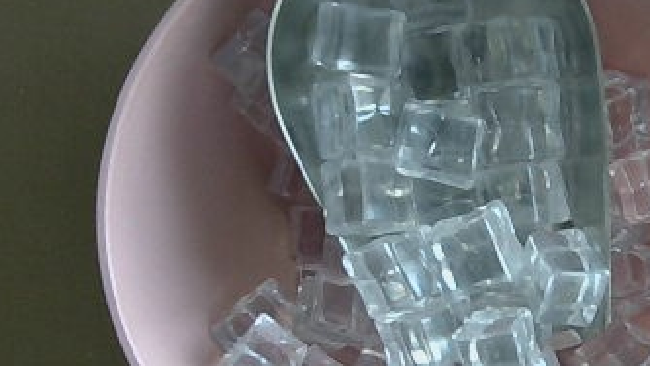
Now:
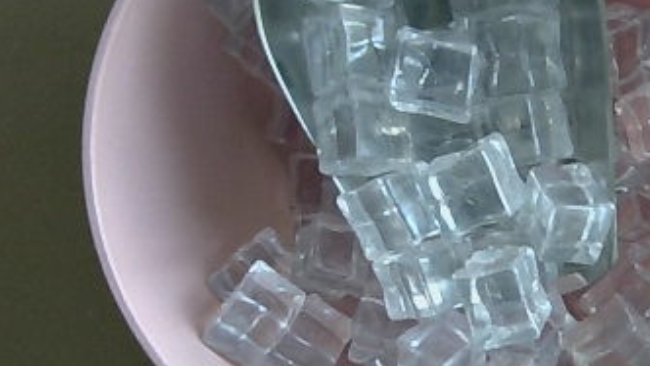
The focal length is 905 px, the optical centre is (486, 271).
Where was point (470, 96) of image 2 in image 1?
[474, 166]
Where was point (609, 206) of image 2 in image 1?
[604, 272]
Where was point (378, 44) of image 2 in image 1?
[385, 111]
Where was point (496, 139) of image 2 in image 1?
[497, 207]
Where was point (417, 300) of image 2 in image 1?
[417, 356]
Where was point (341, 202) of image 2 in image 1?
[346, 262]
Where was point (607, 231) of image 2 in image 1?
[602, 295]
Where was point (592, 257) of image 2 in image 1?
[586, 319]
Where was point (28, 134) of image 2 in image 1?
[33, 178]
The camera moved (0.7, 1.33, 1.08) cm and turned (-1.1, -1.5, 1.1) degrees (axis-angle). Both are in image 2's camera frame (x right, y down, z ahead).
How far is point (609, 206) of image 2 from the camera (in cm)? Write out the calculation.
In image 1: (604, 272)
Lens distortion: small
With the camera's turn undone = (604, 272) rotated by (1.1, 1.5, -1.1) degrees = (628, 252)
Disparity in y = 252 - 206 = 46 px
Pixels from centre = 252 - 271 = -19 px
Depth = (focal length * move down - pixels from centre * move ahead) / disparity = (905 * 1.33 - (-19) * 1.08) / 46 = (1203.65 - (-20.52)) / 46 = 1224.17 / 46 = 26.6 cm
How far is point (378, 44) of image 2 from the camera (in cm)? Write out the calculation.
In image 1: (385, 111)
Lens distortion: small
With the camera's turn undone = (385, 111) rotated by (1.1, 1.5, -1.1) degrees = (405, 95)
Disparity in y = 95 - 44 = 51 px
Pixels from centre = 95 - 271 = -176 px
Depth = (focal length * move down - pixels from centre * move ahead) / disparity = (905 * 1.33 - (-176) * 1.08) / 51 = (1203.65 - (-190.08)) / 51 = 1393.73 / 51 = 27.3 cm
